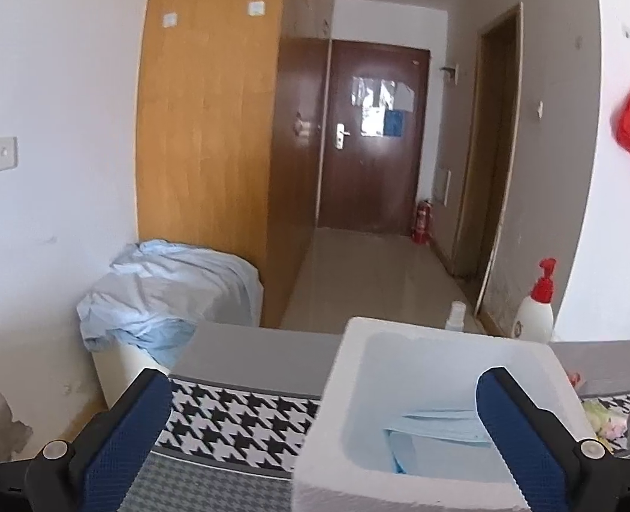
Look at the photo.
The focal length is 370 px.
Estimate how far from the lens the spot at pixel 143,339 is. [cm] 104 centimetres
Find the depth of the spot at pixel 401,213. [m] 3.89 metres
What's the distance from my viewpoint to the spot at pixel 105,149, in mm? 1174 millimetres
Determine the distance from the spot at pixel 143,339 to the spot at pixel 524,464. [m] 1.15 metres
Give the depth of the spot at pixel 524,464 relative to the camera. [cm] 7 centimetres
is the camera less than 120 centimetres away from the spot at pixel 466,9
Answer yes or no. no
